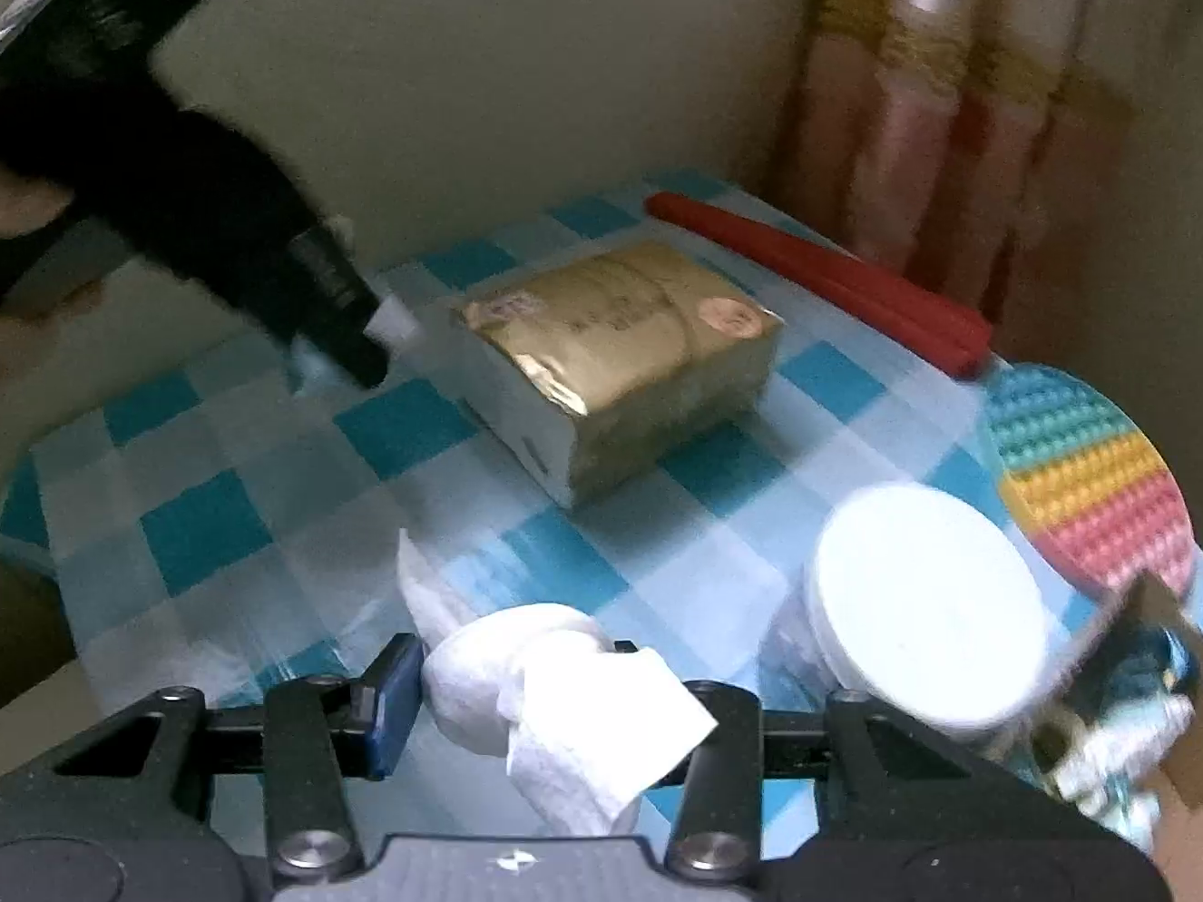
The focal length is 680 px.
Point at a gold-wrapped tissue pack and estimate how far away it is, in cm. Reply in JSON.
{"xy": [621, 366], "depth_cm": 27.9}
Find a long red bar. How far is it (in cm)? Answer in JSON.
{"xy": [821, 284], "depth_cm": 42.5}
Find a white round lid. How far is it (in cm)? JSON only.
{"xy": [921, 593], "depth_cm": 19.9}
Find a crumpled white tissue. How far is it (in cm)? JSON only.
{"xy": [540, 692], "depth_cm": 9.4}
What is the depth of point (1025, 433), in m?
0.34
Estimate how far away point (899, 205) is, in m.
0.47
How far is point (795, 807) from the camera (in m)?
0.22
